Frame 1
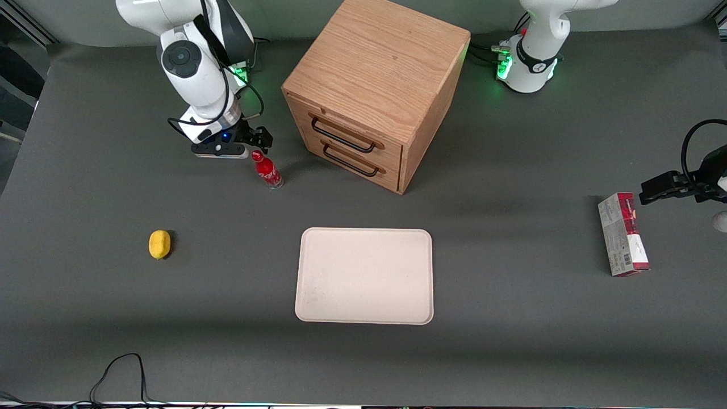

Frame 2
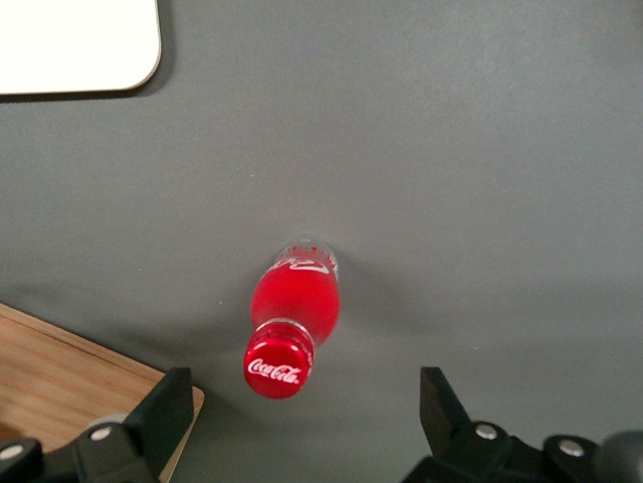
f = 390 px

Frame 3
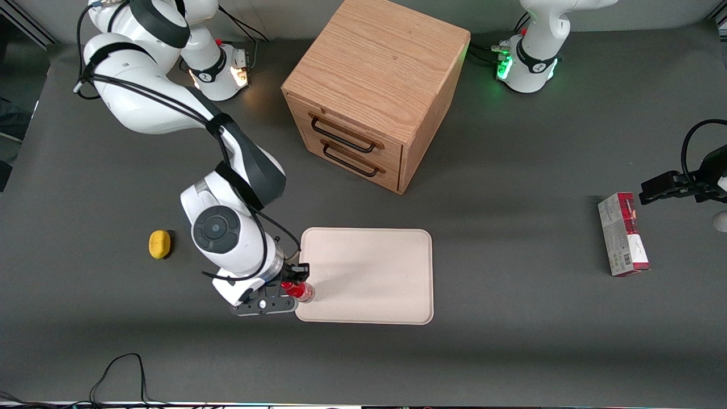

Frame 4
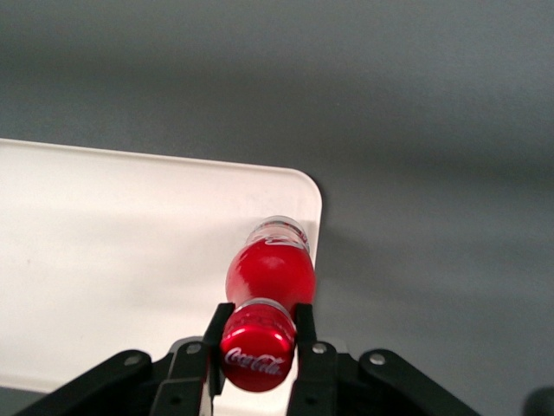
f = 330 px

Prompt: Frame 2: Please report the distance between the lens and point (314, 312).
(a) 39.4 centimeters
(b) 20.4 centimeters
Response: b

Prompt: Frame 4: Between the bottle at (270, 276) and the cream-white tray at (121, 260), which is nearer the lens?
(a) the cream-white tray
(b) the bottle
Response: b

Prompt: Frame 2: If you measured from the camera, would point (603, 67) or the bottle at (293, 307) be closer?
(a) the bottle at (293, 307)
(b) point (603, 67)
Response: a

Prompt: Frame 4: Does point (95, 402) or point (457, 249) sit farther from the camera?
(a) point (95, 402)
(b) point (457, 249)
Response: b

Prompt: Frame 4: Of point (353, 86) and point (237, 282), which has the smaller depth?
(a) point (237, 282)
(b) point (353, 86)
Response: a

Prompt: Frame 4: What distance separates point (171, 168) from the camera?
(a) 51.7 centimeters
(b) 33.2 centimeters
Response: b

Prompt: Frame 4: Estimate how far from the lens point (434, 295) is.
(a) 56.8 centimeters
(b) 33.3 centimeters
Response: b

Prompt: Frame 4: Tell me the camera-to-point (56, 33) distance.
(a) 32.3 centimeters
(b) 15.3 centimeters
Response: a

